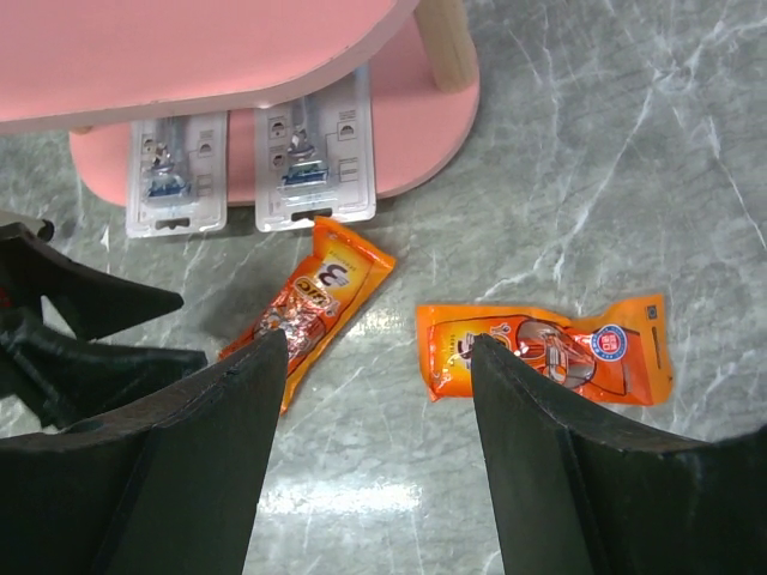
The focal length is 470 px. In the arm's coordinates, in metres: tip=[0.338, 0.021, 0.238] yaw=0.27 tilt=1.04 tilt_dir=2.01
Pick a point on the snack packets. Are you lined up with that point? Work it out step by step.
Snack packets: pixel (545, 350)
Spot straight below the gripper: (467, 348)
Error right in the image ~ 0.058 m
Error up in the image ~ -0.001 m
Image right, in the arm's axes = (cos(yaw), sin(yaw)) = (cos(0.27), sin(0.27)) = (0.964, 0.267)
Image up, in the arm's axes = (-sin(yaw), cos(yaw)) = (-0.267, 0.964)
Move = error right * image right + error up * image up = 0.058 * (0.964, 0.267) + (-0.001) * (-0.267, 0.964) = (0.056, 0.015) m
Goal = tip + move = (0.338, 0.021) + (0.056, 0.015) = (0.394, 0.036) m
Distance to move = sqrt(0.056**2 + 0.015**2) = 0.058 m
Lined up (within 0.02 m)? 0.058 >= 0.02, so no
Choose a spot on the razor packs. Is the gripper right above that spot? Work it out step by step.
Razor packs: pixel (176, 174)
Spot straight below the gripper: (467, 348)
Error right in the image ~ -0.240 m
Error up in the image ~ 0.147 m
Image right, in the arm's axes = (cos(yaw), sin(yaw)) = (cos(0.27), sin(0.27)) = (0.964, 0.267)
Image up, in the arm's axes = (-sin(yaw), cos(yaw)) = (-0.267, 0.964)
Move = error right * image right + error up * image up = -0.240 * (0.964, 0.267) + 0.147 * (-0.267, 0.964) = (-0.271, 0.078) m
Goal = tip + move = (0.338, 0.021) + (-0.271, 0.078) = (0.067, 0.099) m
Distance to move = sqrt((-0.271)**2 + 0.078**2) = 0.282 m
Lined up (within 0.02 m)? 0.282 >= 0.02, so no
